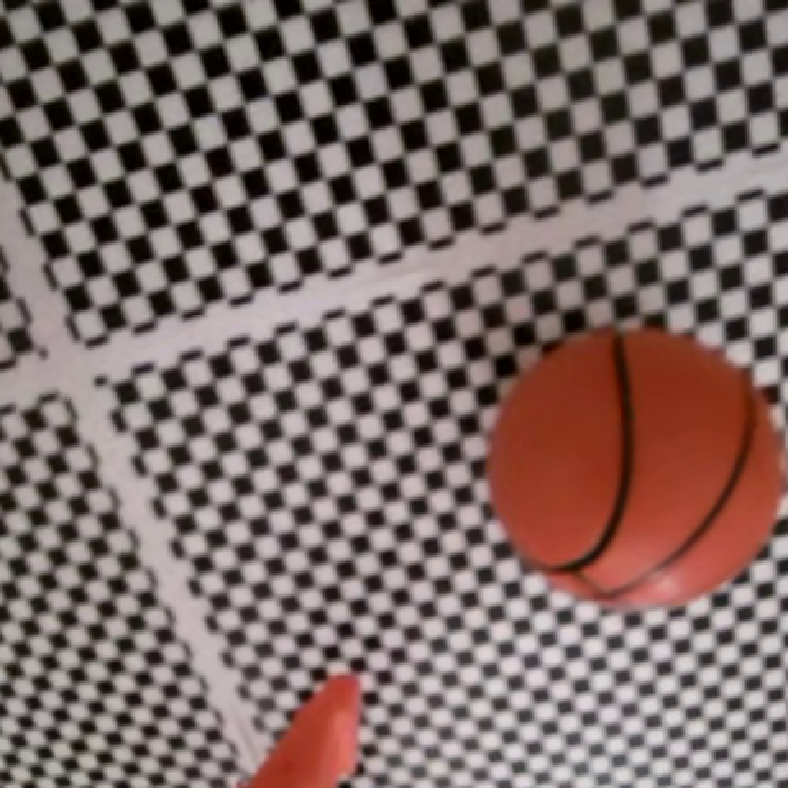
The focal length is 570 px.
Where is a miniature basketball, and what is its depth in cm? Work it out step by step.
Position in the image: (634, 468)
Endpoints: (636, 330), (636, 606)
Apparent span = 606 − 330 = 276 px
Actual span ≈ 5.3 cm
Depth = focal length × actual span ÷ apparent span = 570 × 5.3 ÷ 276 = 10.9 cm
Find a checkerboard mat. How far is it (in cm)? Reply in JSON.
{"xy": [324, 197], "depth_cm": 13.2}
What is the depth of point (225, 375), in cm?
14.7
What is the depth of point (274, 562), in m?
0.167
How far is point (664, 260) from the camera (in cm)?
13.7
